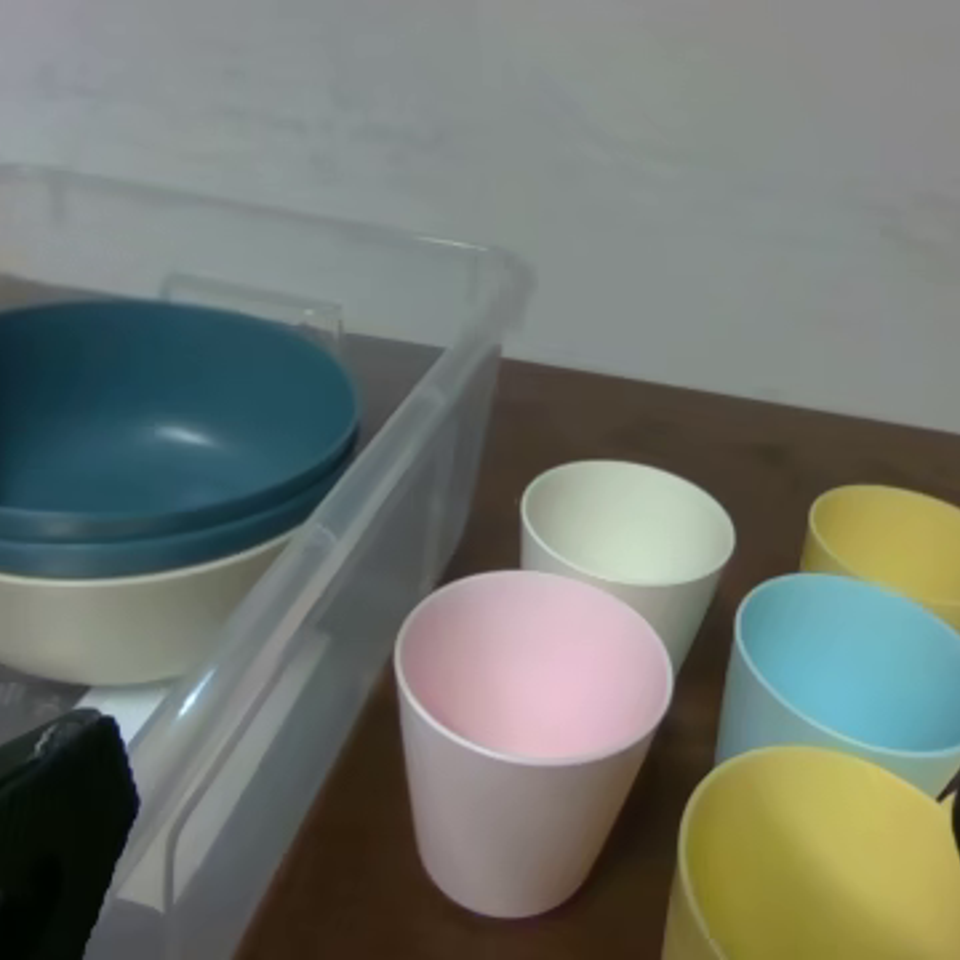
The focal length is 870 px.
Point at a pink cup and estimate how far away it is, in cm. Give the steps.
Location: (534, 681)
Edge pixels: (435, 881), (574, 581)
Size in the image = √((574 - 435)² + (881 - 581)²) = 331 px
Physical size ≈ 9.9 cm
Distance = focal length × physical size / size in the image = 870 × 9.9 / 331 = 26.0 cm
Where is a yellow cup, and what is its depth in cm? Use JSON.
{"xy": [892, 537], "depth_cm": 35.2}
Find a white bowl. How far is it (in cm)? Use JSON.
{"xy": [121, 628], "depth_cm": 27.7}
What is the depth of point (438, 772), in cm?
22.5
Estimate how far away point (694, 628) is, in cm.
30.4
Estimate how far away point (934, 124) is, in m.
0.518
